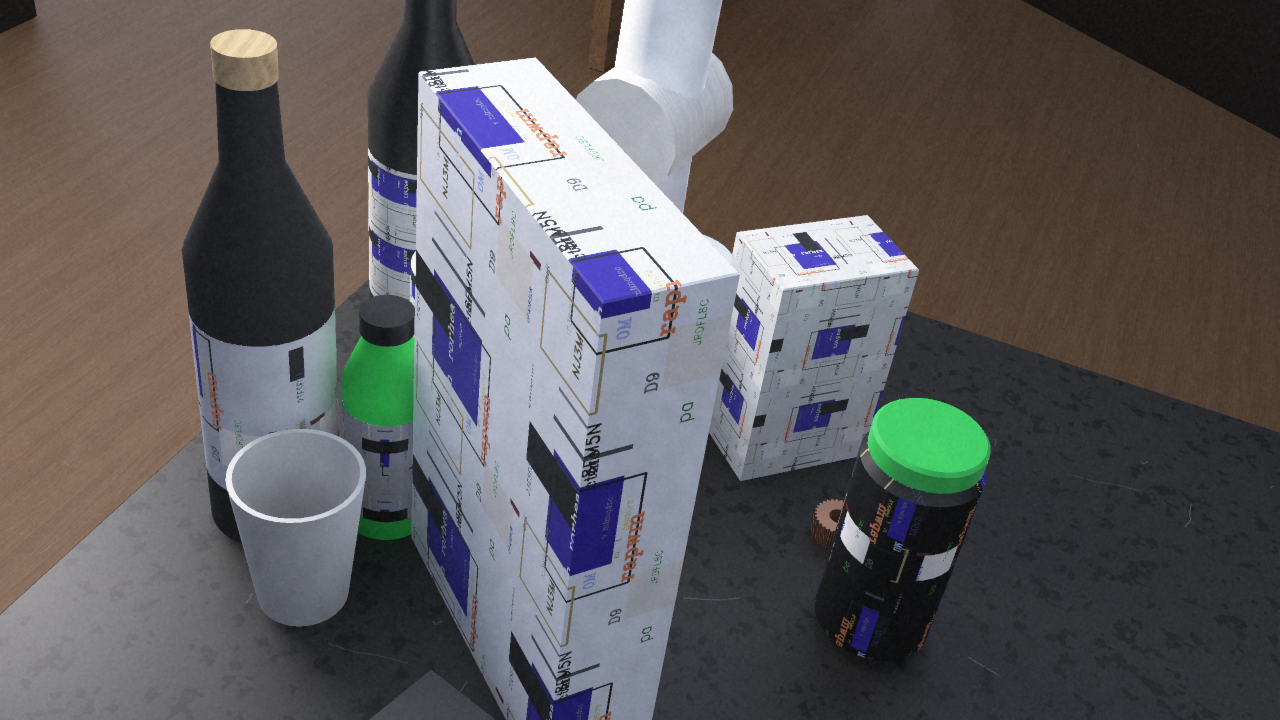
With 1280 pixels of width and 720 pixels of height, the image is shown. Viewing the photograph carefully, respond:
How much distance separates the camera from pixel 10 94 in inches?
93.46

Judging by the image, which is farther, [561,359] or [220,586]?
[220,586]

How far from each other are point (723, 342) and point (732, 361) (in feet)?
1.07

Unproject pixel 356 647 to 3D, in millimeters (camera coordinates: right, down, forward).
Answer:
(-156, 158, 732)

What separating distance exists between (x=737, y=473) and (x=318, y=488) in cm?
27.6

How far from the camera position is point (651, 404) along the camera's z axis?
53.4 cm

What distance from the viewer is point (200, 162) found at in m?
2.27

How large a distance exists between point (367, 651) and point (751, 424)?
10.80 inches

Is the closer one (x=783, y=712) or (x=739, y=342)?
(x=783, y=712)

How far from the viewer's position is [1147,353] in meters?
2.15

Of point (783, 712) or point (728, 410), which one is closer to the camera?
point (783, 712)

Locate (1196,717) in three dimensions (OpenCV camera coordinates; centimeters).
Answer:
(31.8, 20.4, 76.2)

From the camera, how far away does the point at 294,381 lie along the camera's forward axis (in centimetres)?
71.2

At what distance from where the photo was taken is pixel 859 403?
870mm

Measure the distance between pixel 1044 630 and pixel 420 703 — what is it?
377 mm

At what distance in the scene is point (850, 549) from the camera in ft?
2.39

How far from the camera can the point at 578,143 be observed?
57.6cm
